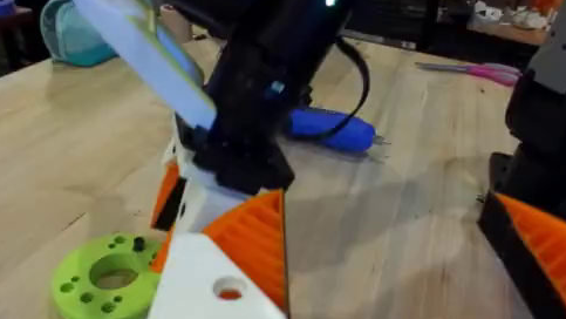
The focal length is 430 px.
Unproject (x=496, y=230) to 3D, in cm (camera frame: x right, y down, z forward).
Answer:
(7.7, 2.6, 15.3)

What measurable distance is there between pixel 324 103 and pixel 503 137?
268 mm

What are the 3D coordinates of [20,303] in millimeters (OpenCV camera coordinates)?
(-199, 109, 318)

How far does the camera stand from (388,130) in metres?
0.614

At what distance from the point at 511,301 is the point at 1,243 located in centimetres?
44.4

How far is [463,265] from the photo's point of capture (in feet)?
1.292

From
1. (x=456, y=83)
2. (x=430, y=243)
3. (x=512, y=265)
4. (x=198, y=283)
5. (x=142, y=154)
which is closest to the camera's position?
(x=198, y=283)

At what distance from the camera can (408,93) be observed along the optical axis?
74.2 centimetres

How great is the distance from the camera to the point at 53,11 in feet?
2.244

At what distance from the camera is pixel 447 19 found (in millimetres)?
1632

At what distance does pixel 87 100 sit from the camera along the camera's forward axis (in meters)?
0.610

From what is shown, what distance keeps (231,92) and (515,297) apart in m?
0.303

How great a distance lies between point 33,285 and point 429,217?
0.375 m

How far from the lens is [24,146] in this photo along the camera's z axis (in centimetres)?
49.8

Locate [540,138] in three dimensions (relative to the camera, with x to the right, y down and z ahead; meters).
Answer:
(0.243, -0.019, 0.402)

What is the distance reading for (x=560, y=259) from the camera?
0.407ft

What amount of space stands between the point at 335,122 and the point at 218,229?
41.0 cm

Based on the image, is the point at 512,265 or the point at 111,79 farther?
the point at 111,79

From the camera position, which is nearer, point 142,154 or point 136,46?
point 136,46

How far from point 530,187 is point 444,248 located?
111 millimetres

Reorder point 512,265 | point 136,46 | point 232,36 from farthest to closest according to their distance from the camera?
1. point 232,36
2. point 136,46
3. point 512,265

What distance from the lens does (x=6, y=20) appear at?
4.694 ft

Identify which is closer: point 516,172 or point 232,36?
point 232,36
